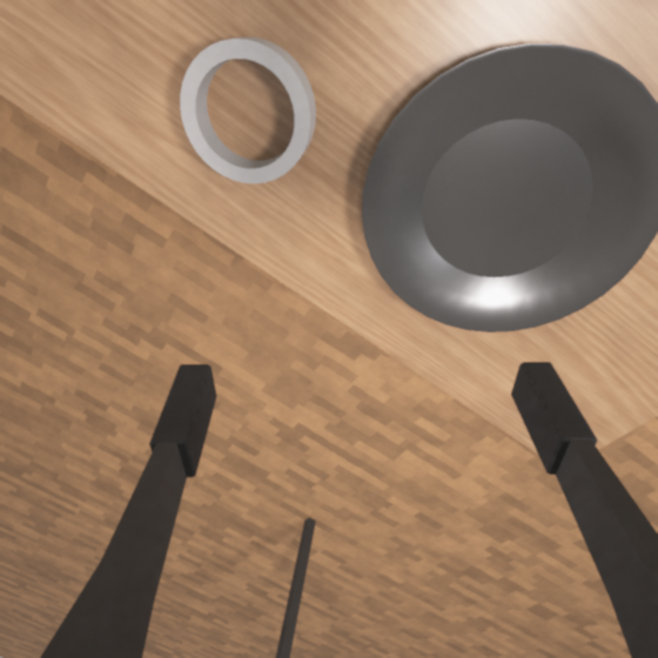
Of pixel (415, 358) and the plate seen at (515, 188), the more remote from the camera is pixel (415, 358).
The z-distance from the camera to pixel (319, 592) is 2.2 m.
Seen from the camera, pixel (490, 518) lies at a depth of 1.7 m.
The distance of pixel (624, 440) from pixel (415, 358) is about 1.2 m.
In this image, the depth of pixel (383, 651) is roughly 2.4 m.
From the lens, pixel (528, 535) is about 1.7 m away.
